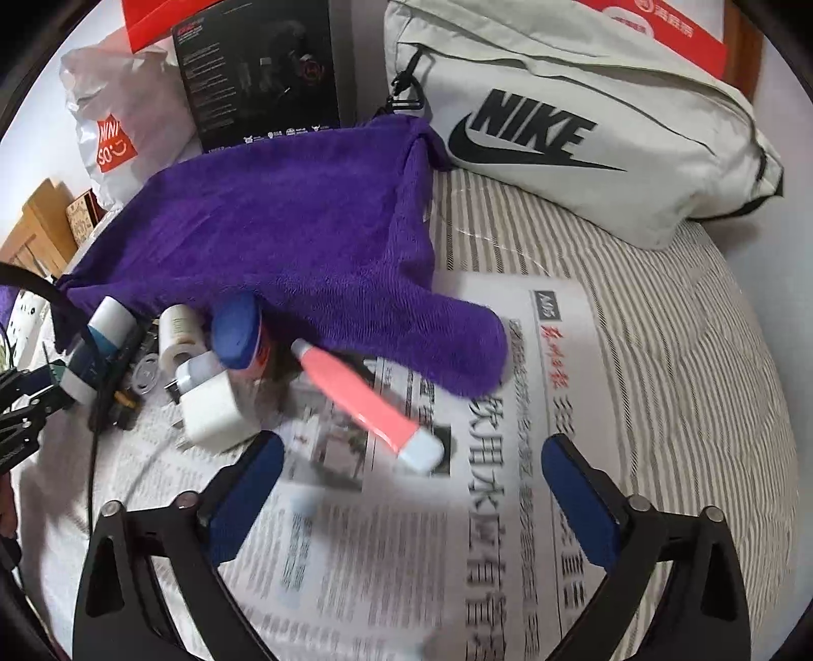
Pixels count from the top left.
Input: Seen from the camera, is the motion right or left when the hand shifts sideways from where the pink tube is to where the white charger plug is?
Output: Left.
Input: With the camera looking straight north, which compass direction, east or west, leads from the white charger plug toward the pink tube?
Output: East.
